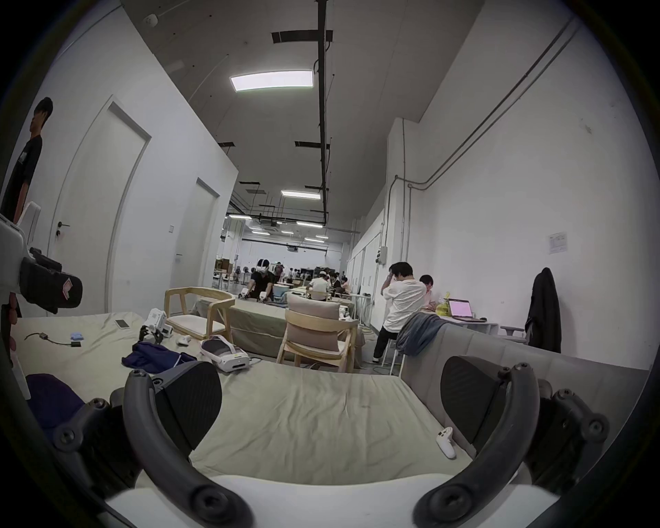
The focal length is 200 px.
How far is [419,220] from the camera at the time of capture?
3657 millimetres

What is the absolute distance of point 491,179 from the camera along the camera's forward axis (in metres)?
1.693

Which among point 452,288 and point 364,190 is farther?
point 364,190

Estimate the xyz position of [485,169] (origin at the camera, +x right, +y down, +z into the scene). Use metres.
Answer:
(1.995, -1.226, 1.794)

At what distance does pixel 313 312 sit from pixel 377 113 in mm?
5179

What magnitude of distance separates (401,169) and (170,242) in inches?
180.51

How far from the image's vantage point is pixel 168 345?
0.754 meters

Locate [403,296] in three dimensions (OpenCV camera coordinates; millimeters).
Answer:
(767, 335, 1928)

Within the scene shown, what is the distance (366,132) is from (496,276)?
5147 millimetres

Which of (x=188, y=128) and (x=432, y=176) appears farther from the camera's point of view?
(x=432, y=176)

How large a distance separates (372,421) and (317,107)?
19.049 feet

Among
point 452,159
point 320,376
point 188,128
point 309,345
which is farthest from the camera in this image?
point 452,159

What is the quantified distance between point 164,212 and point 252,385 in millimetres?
2641

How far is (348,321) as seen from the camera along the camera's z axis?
1.347m

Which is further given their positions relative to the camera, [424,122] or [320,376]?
[424,122]

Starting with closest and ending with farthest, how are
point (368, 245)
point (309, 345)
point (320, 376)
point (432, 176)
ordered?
point (320, 376) → point (309, 345) → point (432, 176) → point (368, 245)

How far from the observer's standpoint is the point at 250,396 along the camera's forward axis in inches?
23.16

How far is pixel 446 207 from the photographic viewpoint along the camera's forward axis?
2814 millimetres

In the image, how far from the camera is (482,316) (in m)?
1.688

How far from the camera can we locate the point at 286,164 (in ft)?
22.829

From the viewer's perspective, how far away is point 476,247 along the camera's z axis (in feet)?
6.548

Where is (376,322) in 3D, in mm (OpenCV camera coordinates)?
(983, 1223, 3916)

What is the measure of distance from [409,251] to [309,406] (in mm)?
3506
